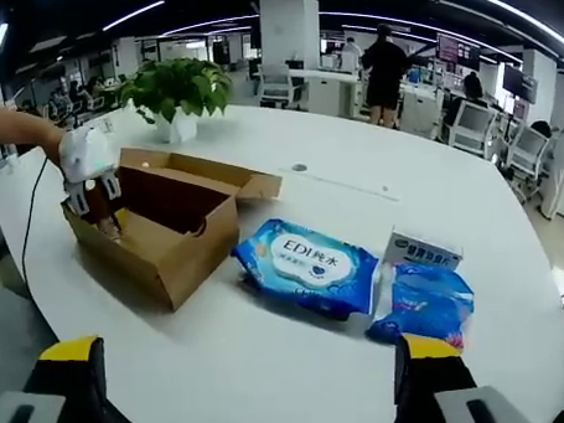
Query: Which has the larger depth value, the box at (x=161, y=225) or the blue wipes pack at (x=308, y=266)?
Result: The farther one is the box.
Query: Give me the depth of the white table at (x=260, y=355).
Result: Somewhere near 0.255 metres.
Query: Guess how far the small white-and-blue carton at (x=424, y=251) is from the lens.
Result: 0.328 metres, roughly.
